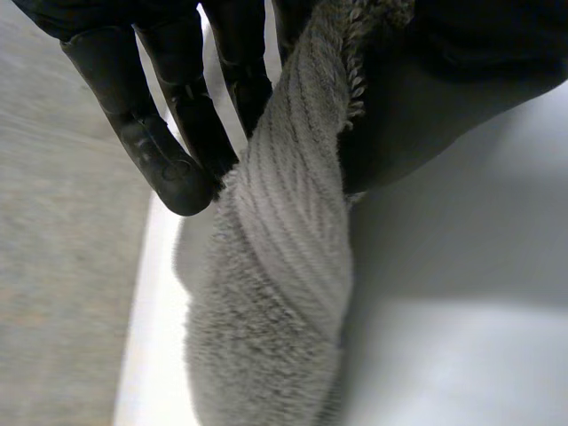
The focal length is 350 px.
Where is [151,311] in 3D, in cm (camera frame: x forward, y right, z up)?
(53.4, -20.5, -14.8)

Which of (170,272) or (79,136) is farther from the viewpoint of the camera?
(79,136)

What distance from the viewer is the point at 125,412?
1.799 ft

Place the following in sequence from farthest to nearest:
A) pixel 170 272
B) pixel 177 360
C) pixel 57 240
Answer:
pixel 57 240 > pixel 170 272 > pixel 177 360

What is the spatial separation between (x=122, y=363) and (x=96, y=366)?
42mm

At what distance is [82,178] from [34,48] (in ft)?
0.778

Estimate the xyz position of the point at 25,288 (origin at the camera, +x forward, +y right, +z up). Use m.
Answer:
(0.554, -0.417, -0.117)

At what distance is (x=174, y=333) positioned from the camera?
437mm

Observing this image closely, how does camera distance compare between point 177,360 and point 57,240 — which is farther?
point 57,240

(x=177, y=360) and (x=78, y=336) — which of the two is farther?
(x=78, y=336)

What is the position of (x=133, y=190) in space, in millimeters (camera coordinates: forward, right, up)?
(665, -290, 49)

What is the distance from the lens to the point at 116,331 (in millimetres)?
621

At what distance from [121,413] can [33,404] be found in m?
0.131

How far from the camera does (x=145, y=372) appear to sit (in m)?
0.500

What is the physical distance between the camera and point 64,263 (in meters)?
0.588

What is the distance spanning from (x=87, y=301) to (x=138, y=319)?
98 millimetres

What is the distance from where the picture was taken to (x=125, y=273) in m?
0.640

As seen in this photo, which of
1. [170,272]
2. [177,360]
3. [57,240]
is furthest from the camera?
[57,240]

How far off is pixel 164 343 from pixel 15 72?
20.47 inches

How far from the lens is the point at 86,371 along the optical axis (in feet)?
1.929

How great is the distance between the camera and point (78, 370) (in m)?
0.582

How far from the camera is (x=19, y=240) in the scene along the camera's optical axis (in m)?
0.557

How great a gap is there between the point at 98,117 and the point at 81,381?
467mm
